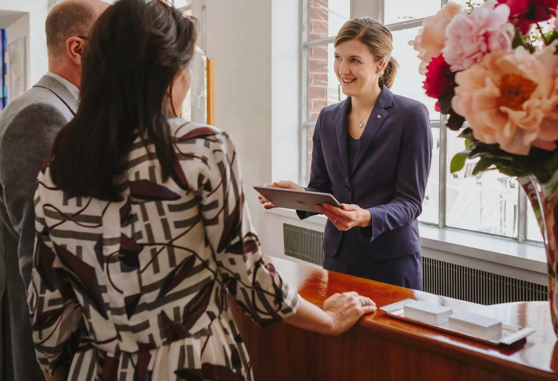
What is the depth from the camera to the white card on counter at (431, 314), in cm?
134.4
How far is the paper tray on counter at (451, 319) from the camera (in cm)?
124.5
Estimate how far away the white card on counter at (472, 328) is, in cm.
123.9
